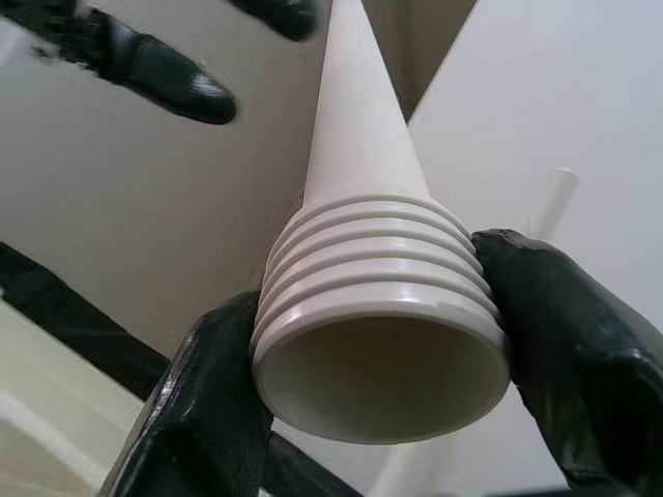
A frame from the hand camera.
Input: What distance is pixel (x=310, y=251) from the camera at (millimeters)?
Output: It's roughly 72 mm from the lens.
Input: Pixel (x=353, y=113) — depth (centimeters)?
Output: Somewhere near 11.2 cm.
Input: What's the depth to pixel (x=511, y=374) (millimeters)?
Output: Roughly 72 mm from the viewpoint.
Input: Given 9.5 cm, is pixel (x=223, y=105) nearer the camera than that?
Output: no
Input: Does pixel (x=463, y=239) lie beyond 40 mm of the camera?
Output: yes
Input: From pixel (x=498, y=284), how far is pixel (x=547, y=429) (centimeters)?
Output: 2.4 cm or so.
